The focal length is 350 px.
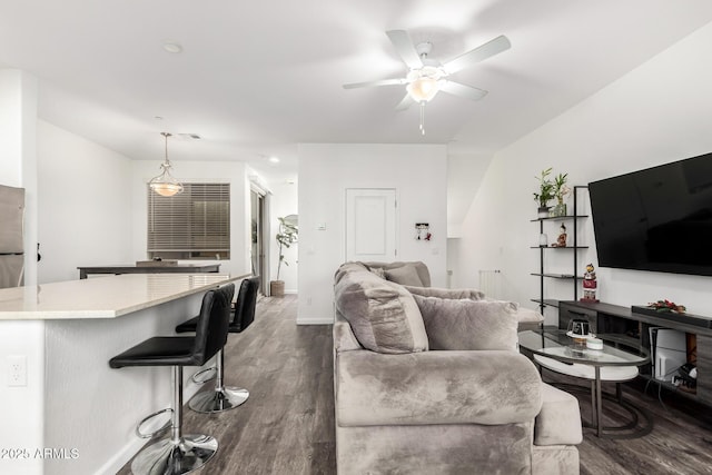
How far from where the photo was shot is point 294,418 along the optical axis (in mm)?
2320

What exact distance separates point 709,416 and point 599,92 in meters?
2.95

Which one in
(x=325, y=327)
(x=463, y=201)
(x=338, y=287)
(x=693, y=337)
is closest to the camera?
(x=338, y=287)

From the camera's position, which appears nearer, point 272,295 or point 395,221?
point 395,221

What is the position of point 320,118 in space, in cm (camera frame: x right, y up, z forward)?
(-42, 144, 421)

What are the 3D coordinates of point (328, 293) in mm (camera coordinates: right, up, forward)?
(-411, -838, 5230)

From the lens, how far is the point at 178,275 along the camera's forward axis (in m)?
3.13

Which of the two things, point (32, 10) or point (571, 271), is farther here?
point (571, 271)

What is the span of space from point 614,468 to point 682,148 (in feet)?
7.99

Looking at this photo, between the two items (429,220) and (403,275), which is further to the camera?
(429,220)

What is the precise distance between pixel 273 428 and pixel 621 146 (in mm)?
3858

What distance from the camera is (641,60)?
2.96m

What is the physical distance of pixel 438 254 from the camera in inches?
210

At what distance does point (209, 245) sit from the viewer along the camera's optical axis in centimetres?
628

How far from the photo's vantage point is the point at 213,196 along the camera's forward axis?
6.29 meters

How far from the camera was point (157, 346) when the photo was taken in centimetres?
182

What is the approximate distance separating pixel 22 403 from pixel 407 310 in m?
1.59

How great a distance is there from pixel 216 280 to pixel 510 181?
4723 mm

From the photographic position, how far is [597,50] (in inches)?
109

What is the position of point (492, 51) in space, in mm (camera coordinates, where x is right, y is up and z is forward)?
(882, 1202, 2246)

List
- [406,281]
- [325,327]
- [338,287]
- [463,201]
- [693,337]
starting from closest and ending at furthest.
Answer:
[338,287], [693,337], [406,281], [325,327], [463,201]

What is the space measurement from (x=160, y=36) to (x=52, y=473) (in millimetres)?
2725

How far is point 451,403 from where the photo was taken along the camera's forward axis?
1470mm
